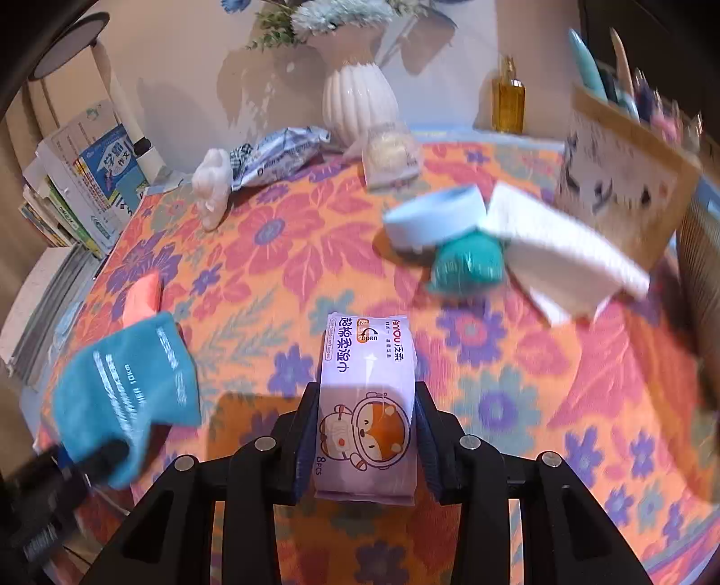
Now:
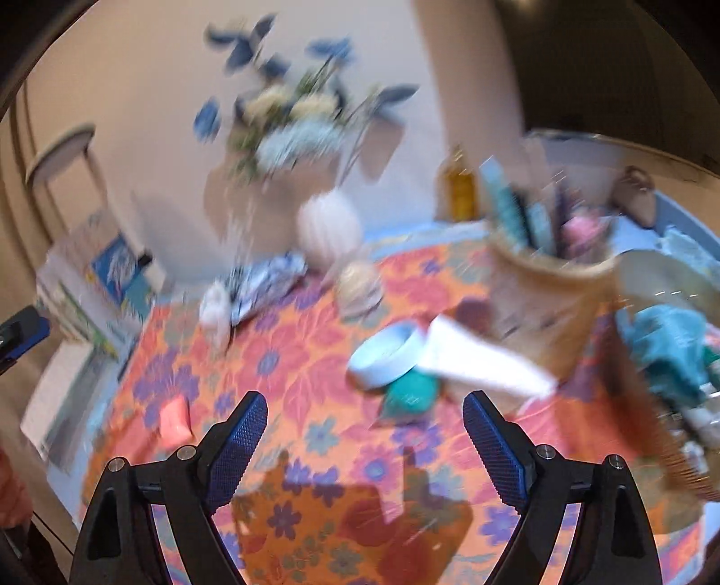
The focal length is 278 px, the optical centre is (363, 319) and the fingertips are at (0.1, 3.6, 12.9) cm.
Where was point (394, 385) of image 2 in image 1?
[448, 247]
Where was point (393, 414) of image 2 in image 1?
[446, 284]
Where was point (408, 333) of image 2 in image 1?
[465, 191]
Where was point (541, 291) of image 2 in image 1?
[636, 155]
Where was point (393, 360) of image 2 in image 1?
[447, 215]
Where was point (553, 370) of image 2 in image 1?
[642, 266]
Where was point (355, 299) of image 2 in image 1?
[389, 167]
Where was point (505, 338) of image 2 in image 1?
[589, 214]
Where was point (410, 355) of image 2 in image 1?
[470, 212]
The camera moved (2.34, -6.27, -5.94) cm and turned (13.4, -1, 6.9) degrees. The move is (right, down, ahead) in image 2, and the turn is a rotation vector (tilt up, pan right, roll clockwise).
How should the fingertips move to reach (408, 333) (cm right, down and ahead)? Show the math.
Same point in image 1: (465, 191)
Lens distortion: too large to triangulate
Depth ≈ 24.5 cm
Right of the camera = (x − centre x) × depth / focal length = (408 − 363) × 24.5 / 278 = 4.0 cm
Down from the camera = (y − centre y) × depth / focal length = (333 − 319) × 24.5 / 278 = 1.2 cm
Offset = (right, down, depth) − fingertips = (4.0, 1.2, 24.5) − (0.1, 3.6, 12.9) = (3.9, -2.4, 11.6) cm
Between the fingers? no
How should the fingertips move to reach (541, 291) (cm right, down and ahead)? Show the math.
Same point in image 1: (636, 155)
Lens distortion: too large to triangulate
Depth ≈ 13.6 cm
Right of the camera ≈ 10.3 cm
Down from the camera ≈ -1.6 cm
Offset = (right, down, depth) − fingertips = (10.3, -1.6, 13.6) − (0.1, 3.6, 12.9) = (10.2, -5.2, 0.7) cm
Between the fingers? no
